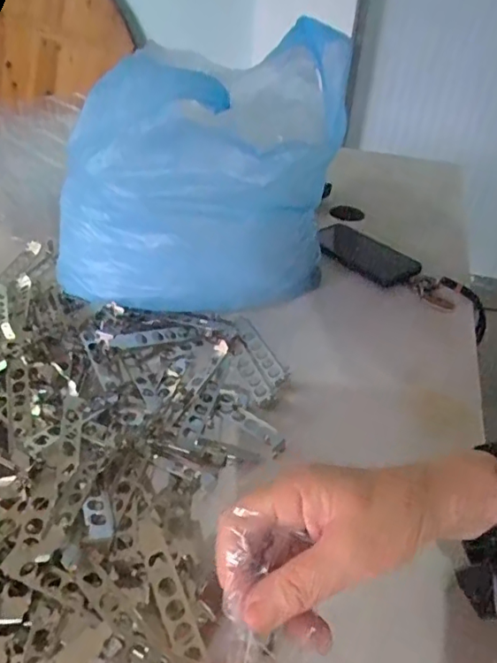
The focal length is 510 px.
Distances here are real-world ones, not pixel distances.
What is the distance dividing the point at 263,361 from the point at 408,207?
1.746 ft

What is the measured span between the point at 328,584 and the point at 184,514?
0.171 m

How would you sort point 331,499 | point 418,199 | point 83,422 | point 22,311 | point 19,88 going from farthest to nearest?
1. point 19,88
2. point 418,199
3. point 22,311
4. point 83,422
5. point 331,499

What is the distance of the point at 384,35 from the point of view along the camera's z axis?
122.4cm

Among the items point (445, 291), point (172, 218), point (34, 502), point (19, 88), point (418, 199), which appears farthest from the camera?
point (19, 88)

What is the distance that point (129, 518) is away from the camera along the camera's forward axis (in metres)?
0.381

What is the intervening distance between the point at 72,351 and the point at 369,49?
1251 millimetres

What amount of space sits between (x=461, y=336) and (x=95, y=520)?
0.487 m

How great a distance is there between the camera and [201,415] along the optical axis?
18.57 inches

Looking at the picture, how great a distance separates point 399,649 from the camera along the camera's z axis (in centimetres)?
33.9

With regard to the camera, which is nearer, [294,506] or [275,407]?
[294,506]

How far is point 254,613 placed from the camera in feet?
0.865

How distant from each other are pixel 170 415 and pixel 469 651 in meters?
0.292

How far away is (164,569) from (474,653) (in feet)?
0.717

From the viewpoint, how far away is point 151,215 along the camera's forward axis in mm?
483

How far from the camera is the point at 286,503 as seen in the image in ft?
0.931

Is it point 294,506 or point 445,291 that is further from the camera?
point 445,291

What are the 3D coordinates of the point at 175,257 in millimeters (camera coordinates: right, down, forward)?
(-74, -75, 517)

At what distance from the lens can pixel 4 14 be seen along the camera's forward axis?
6.180ft

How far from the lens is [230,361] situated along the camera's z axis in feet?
1.811

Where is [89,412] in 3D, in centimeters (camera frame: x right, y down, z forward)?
(-14.4, 7.3, 46.2)

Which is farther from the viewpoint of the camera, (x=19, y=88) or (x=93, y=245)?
(x=19, y=88)

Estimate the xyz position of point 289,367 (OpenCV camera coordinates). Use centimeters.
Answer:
(4.5, 3.9, 55.2)
